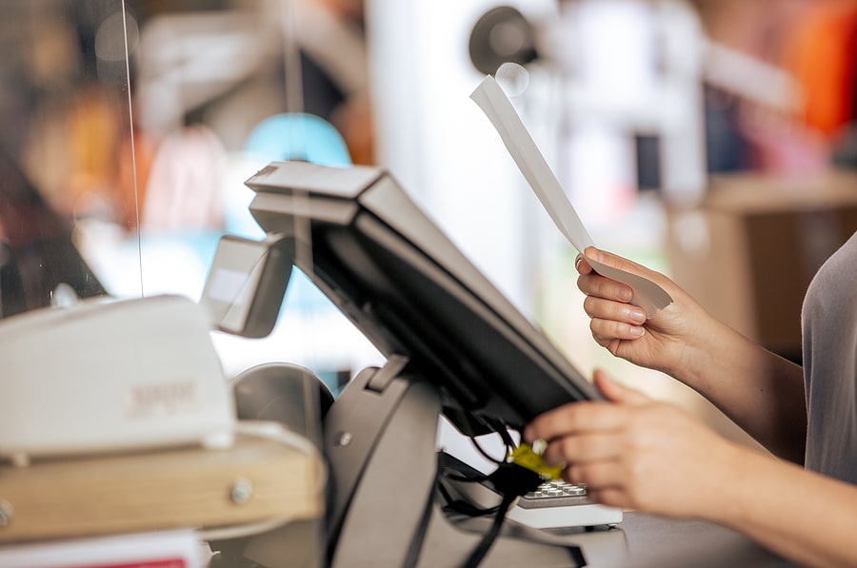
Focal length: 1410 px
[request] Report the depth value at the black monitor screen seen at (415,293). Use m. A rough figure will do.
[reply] 1.08 m
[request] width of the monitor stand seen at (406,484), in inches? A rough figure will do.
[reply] 7 in
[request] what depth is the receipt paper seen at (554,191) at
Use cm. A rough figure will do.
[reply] 120 cm
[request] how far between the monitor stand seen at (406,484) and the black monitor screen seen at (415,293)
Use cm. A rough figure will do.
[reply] 16 cm
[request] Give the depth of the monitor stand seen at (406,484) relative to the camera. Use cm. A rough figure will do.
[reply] 112 cm
